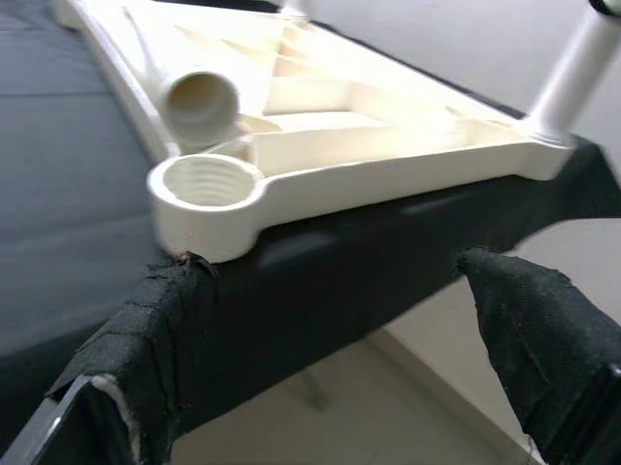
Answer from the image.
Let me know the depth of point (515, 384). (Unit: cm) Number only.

7.8

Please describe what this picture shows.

A cream-coloured plastic frame with ribbed compartments and tubular parts rests on a surface with a dark covering, while two gripper fingers wrapped in black material extend into view from the lower corners.

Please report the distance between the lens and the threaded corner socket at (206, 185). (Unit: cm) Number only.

22.8

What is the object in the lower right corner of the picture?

It is a gripper finger wrapped in frayed black material.

